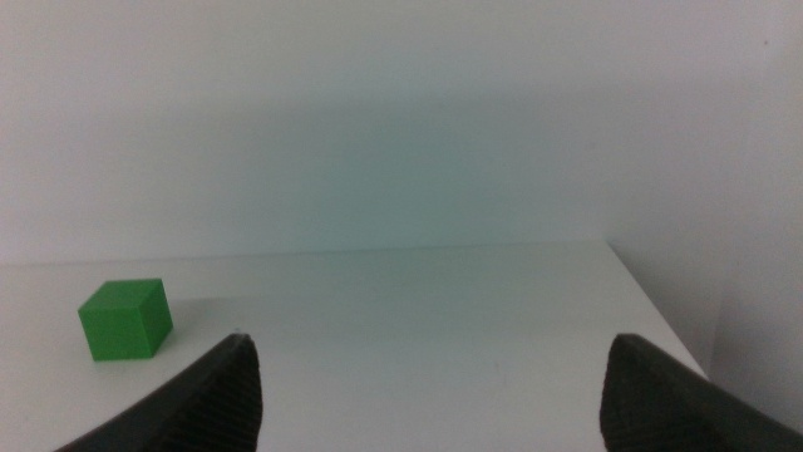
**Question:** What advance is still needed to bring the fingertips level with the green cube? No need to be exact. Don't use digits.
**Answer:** thirty-one centimetres

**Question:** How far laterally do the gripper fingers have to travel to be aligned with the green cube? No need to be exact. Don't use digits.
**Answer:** left by twenty-four centimetres

